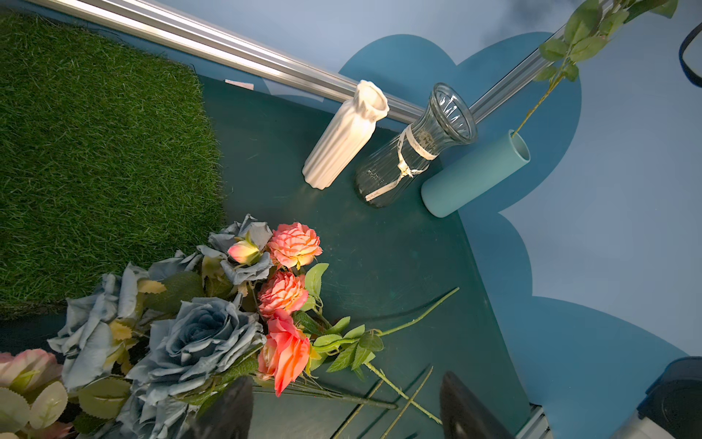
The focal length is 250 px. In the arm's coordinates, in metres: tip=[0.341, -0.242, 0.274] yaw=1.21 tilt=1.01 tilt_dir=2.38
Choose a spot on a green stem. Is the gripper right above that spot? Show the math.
Green stem: at (406, 325)
Spot straight below the gripper: (233, 365)
Gap right in the image ≈ 0.280 m
Gap up in the image ≈ 0.057 m
Image right, in the arm's axes = (cos(yaw), sin(yaw)) = (cos(1.21), sin(1.21)) = (0.353, 0.936)
Image up, in the arm's axes = (-sin(yaw), cos(yaw)) = (-0.936, 0.353)
Move = gap right × image right + gap up × image up = 0.280 × (0.353, 0.936) + 0.057 × (-0.936, 0.353) = (0.045, 0.282) m
Goal = tip + move = (0.341, -0.242) + (0.045, 0.282) = (0.386, 0.040) m
Length of the move = √(0.045² + 0.282²) = 0.286 m
Lined up (within 0.02 m)? 0.286 ≥ 0.02, so no
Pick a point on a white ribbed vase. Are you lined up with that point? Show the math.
White ribbed vase: at (349, 130)
Spot straight below the gripper: (233, 365)
Gap right in the image ≈ 0.077 m
Gap up in the image ≈ 0.269 m
Image right, in the arm's axes = (cos(yaw), sin(yaw)) = (cos(1.21), sin(1.21)) = (0.353, 0.936)
Image up, in the arm's axes = (-sin(yaw), cos(yaw)) = (-0.936, 0.353)
Move = gap right × image right + gap up × image up = 0.077 × (0.353, 0.936) + 0.269 × (-0.936, 0.353) = (-0.225, 0.167) m
Goal = tip + move = (0.341, -0.242) + (-0.225, 0.167) = (0.116, -0.075) m
Length of the move = √((-0.225)² + 0.167²) = 0.280 m
Lined up (within 0.02 m)? 0.280 ≥ 0.02, so no
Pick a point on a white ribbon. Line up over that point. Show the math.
White ribbon: at (406, 172)
Spot straight below the gripper: (233, 365)
Gap right in the image ≈ 0.202 m
Gap up in the image ≈ 0.267 m
Image right, in the arm's axes = (cos(yaw), sin(yaw)) = (cos(1.21), sin(1.21)) = (0.353, 0.936)
Image up, in the arm's axes = (-sin(yaw), cos(yaw)) = (-0.936, 0.353)
Move = gap right × image right + gap up × image up = 0.202 × (0.353, 0.936) + 0.267 × (-0.936, 0.353) = (-0.179, 0.283) m
Goal = tip + move = (0.341, -0.242) + (-0.179, 0.283) = (0.162, 0.041) m
Length of the move = √((-0.179)² + 0.283²) = 0.335 m
Lined up before moving (within 0.02 m)? 0.335 ≥ 0.02, so no
